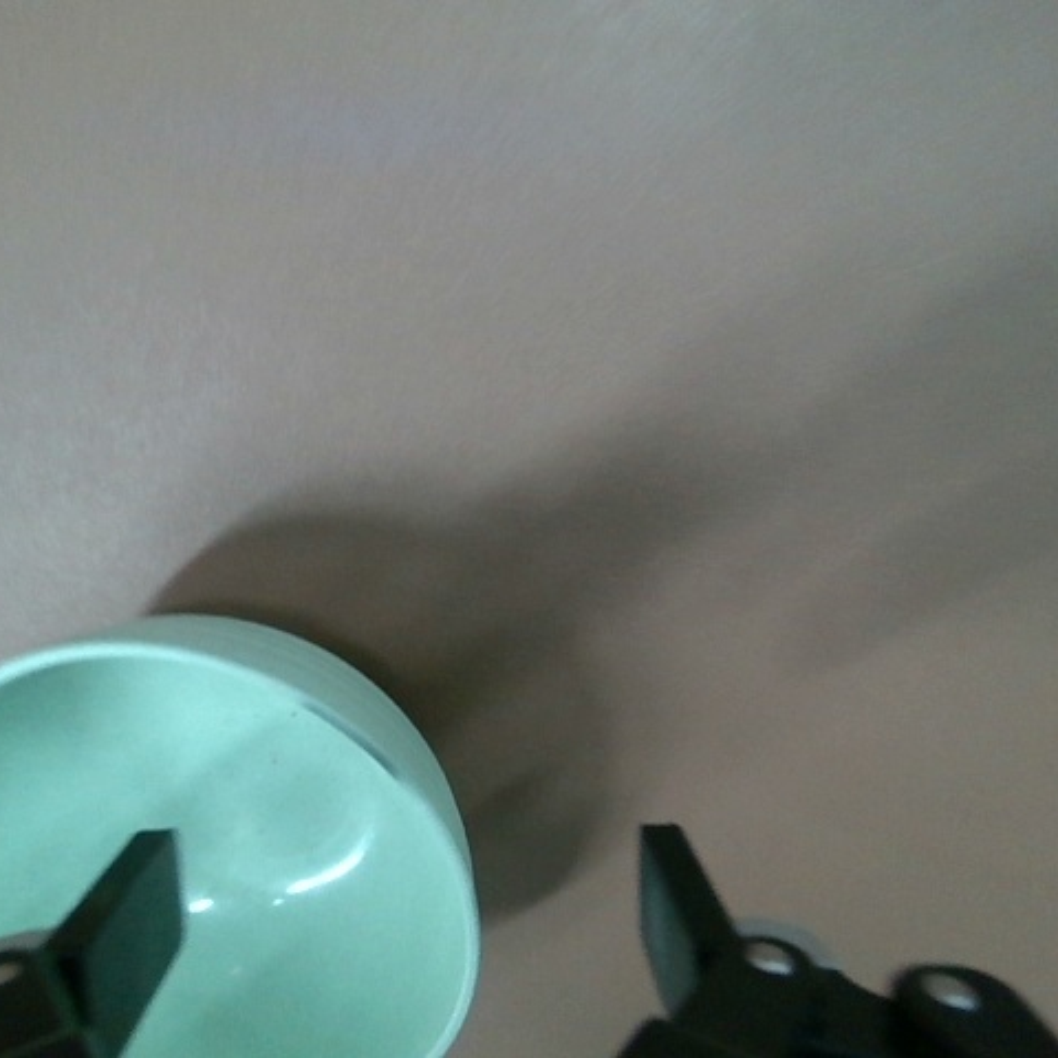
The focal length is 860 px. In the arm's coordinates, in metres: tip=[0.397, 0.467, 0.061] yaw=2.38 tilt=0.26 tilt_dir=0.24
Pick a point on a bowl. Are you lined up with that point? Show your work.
Bowl: pixel (201, 814)
Where the gripper would land: (433, 768)
Error right in the image ≈ -0.067 m
Error up in the image ≈ -0.034 m
Image right, in the arm's axes = (cos(yaw), sin(yaw)) = (cos(2.38), sin(2.38)) = (-0.724, 0.690)
Image up, in the arm's axes = (-sin(yaw), cos(yaw)) = (-0.690, -0.724)
Move = error right × image right + error up × image up = -0.067 × (-0.724, 0.690) + (-0.034) × (-0.690, -0.724) = (0.072, -0.022) m
Target = tip + move = (0.397, 0.467) + (0.072, -0.022) = (0.469, 0.445) m
Length of the move = √(0.072² + (-0.022)²) = 0.075 m
Lined up (within 0.02 m)? 0.075 ≥ 0.02, so no
